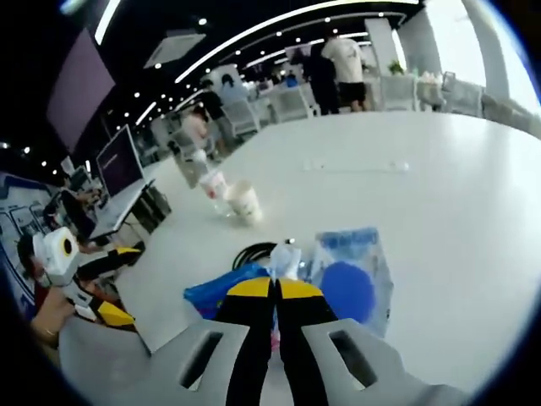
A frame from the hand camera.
Confirm or deny: the paper cup at column 248, row 211 is wider than 8 centimetres.
[1] No
[2] Yes
-> [1]
What distance separates the thin white strip at column 149, row 109 from the camera?
[1] 164.5 centimetres
[2] 76.3 centimetres
[3] 354.7 centimetres
[4] 35.4 centimetres
-> [3]
what depth is the plastic bottle at column 211, row 179 at
[1] 38.4 centimetres
[2] 20.4 centimetres
-> [1]
